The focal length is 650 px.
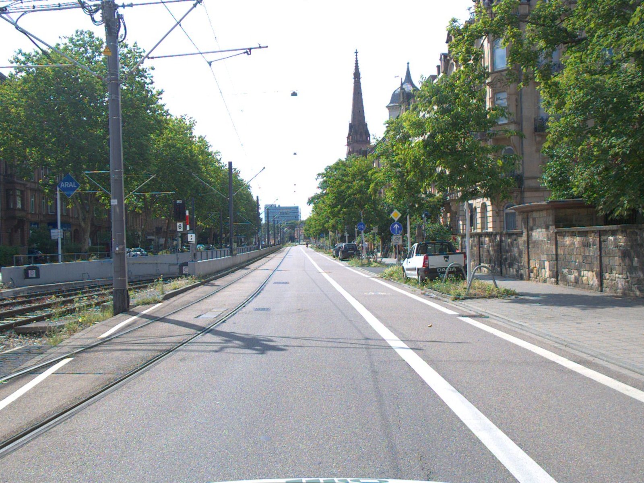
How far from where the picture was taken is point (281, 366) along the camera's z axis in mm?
8103

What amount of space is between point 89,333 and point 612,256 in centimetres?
1352

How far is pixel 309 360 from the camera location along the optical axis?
339 inches

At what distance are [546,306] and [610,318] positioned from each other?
2.29 metres

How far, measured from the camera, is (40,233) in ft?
236

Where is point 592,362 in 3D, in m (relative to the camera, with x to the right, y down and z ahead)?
(3.56, 1.51, 8.69)

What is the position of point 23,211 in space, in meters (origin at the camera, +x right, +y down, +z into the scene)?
(-33.99, -3.31, 73.12)

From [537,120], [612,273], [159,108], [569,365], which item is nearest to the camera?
[569,365]

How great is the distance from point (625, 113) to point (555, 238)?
6.75 meters

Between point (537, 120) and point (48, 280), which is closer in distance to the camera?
point (48, 280)

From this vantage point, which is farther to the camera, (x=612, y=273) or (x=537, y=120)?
(x=537, y=120)

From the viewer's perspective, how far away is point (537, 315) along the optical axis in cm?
1351

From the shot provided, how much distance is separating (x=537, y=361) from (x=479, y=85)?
43.2 ft

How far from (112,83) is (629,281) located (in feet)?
45.1

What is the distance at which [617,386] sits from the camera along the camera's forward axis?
23.4ft

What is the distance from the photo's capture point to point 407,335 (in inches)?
432

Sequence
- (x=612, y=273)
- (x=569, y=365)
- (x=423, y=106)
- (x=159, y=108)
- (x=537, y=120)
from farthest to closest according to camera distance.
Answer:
(x=159, y=108), (x=537, y=120), (x=423, y=106), (x=612, y=273), (x=569, y=365)

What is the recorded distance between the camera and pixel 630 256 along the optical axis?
16.8 metres

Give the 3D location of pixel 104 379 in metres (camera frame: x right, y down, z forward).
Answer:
(-2.46, 1.49, 7.31)

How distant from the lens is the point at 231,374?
759cm

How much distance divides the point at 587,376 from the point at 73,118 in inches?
2096

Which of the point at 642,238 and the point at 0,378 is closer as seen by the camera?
the point at 0,378

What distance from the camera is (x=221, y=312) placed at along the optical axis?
573 inches
